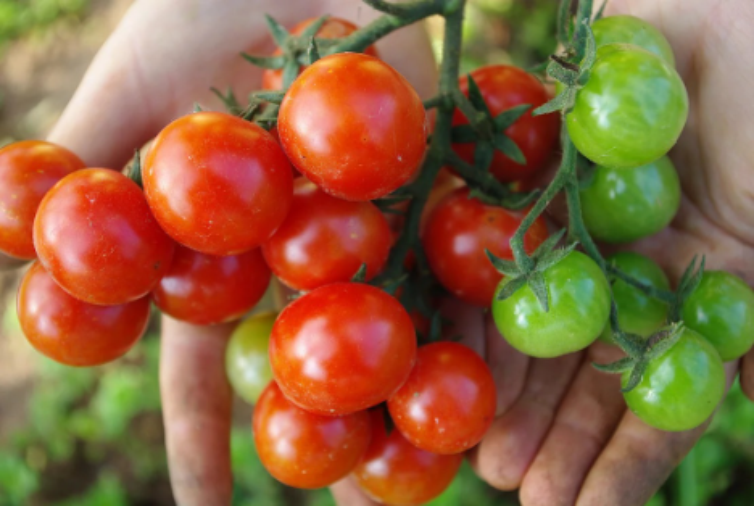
Distance of the yellow-green tomato at column 564, row 310 relative to the red tomato at column 218, row 182?
2.7 inches
Distance of the tomato calyx at column 532, row 269 relative to the green tomato at column 627, row 108?
1.4 inches
The tomato calyx at column 532, row 269 less wide than 0.3 inches? Write 1 for yes and 0 for no.
0
Would a 0.62 inches slot accommodate the red tomato at column 218, row 182 widthwise? Write 1 for yes and 0 for no.
0
The yellow-green tomato at column 564, row 310 less wide than 0.4 inches? Write 1 for yes and 0 for no.
0
Give your best guess for how wide the green tomato at column 627, row 108 is.
0.9 inches
